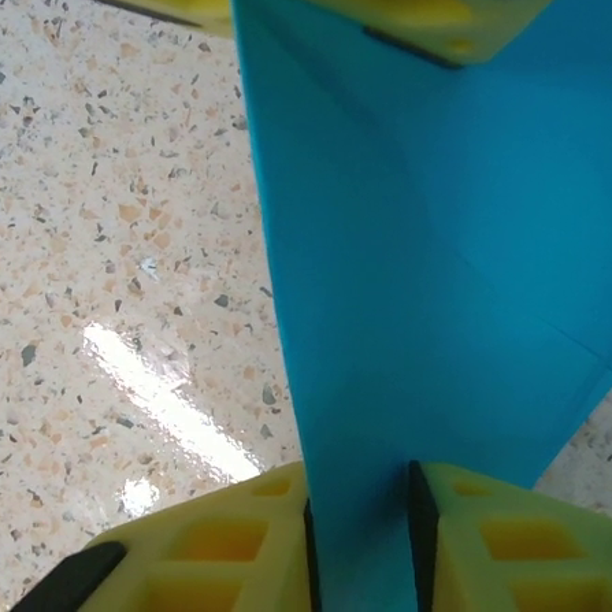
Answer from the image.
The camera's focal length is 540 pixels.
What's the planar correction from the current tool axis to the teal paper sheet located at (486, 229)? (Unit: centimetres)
Move 2.3 centimetres right and 3.7 centimetres up.
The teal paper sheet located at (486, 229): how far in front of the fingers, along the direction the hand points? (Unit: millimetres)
30 millimetres from the fingertips.
